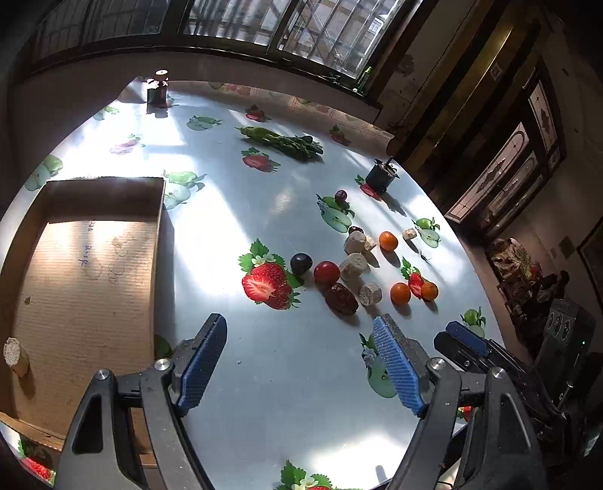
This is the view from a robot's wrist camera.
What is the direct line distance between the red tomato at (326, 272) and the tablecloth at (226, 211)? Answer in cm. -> 15.5cm
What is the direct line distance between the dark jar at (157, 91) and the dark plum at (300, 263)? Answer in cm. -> 58.3cm
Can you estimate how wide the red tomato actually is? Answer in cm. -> 3.2cm
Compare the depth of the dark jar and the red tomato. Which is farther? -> The dark jar
